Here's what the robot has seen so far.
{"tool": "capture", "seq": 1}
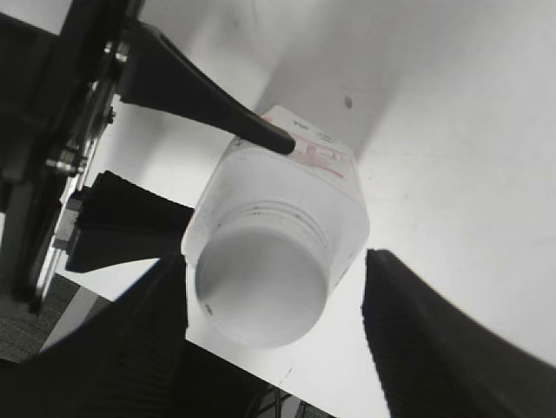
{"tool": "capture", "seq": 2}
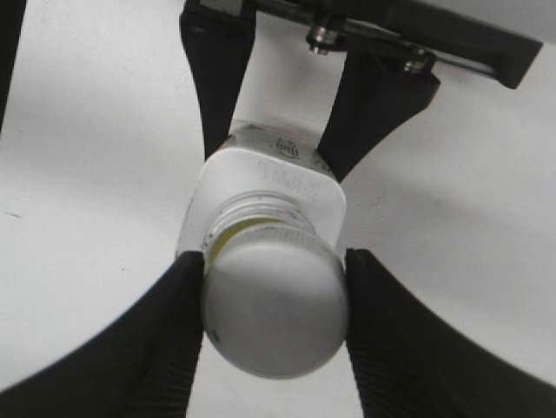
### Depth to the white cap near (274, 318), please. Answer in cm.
10.9 cm

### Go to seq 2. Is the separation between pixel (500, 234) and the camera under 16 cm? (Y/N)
N

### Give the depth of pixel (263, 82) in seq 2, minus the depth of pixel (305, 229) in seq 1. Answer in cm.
11.2 cm

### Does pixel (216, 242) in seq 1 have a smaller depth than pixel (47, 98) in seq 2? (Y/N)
Y

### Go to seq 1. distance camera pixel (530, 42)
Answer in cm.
20.3 cm

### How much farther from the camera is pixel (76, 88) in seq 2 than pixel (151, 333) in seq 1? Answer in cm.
14.1 cm

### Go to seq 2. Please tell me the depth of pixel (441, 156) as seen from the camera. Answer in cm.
25.4 cm

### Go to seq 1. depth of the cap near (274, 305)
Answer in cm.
12.2 cm

